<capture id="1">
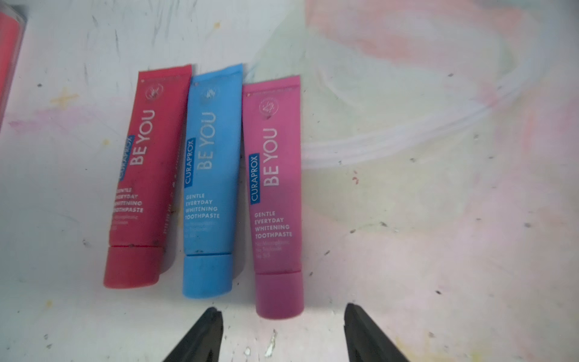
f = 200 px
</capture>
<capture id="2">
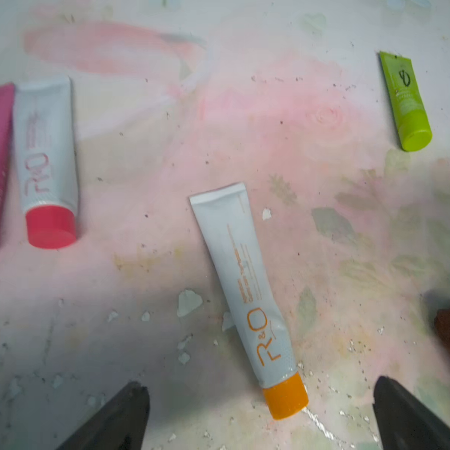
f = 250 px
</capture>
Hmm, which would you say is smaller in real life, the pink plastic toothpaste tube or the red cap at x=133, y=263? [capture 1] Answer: the red cap
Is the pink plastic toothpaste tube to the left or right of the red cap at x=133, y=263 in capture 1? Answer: right
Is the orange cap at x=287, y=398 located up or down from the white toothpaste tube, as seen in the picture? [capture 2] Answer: down
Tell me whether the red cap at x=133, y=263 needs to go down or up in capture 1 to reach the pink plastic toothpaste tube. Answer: up
